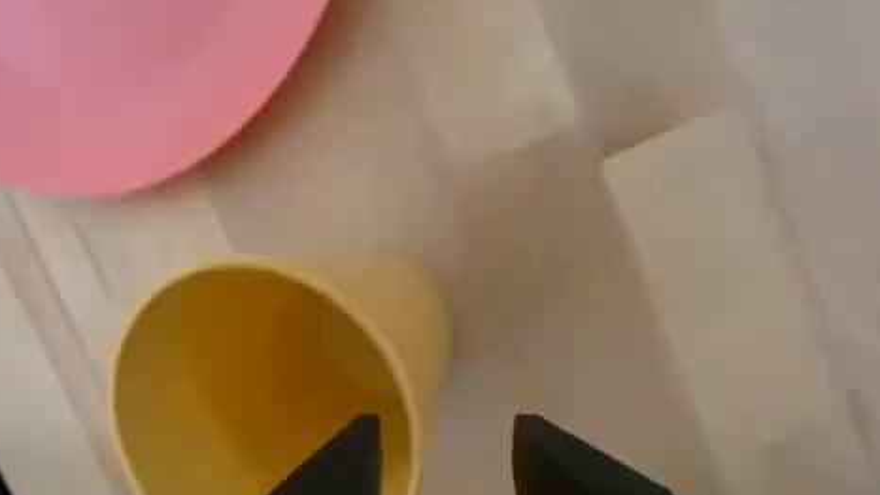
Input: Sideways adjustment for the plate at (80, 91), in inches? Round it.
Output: Left by 5 inches.
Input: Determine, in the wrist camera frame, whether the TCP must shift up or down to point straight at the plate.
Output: Up.
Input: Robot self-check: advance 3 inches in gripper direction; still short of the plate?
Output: Yes.
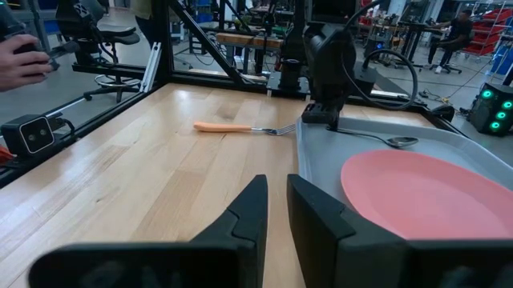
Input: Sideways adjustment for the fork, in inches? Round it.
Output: Left by 4 inches.
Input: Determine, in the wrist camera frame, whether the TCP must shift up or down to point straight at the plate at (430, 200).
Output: Down.
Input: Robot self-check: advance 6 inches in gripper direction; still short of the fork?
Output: Yes.
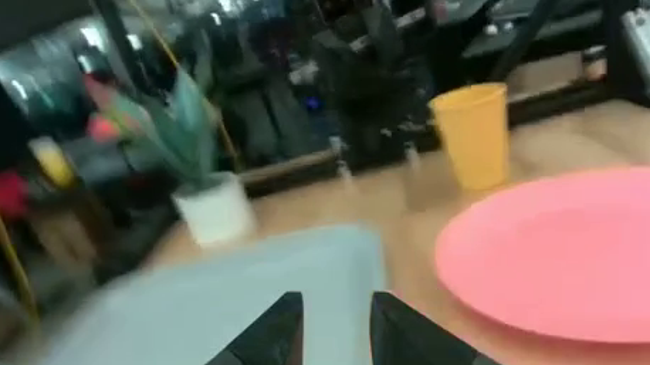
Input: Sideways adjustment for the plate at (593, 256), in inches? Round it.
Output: Right by 10 inches.
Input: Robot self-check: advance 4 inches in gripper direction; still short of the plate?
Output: Yes.
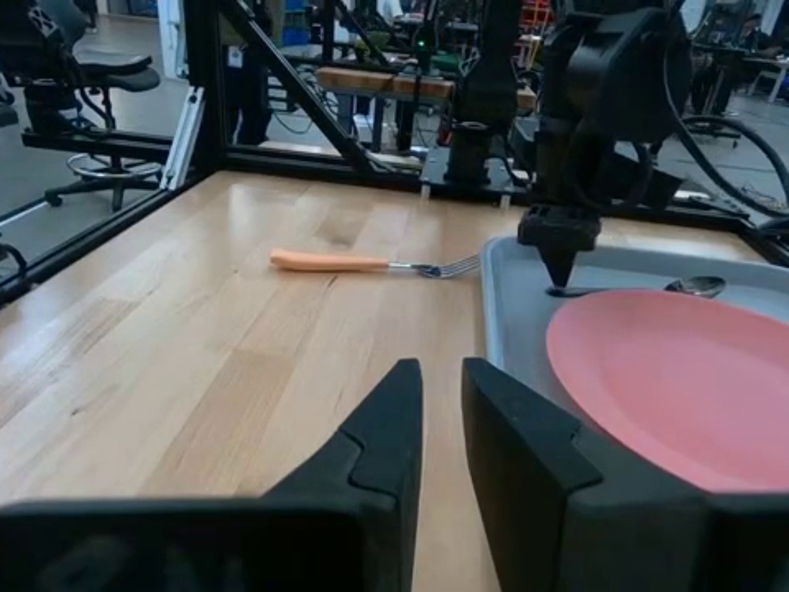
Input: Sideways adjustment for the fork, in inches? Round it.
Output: Left by 4 inches.
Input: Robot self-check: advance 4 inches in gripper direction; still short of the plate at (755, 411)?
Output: Yes.
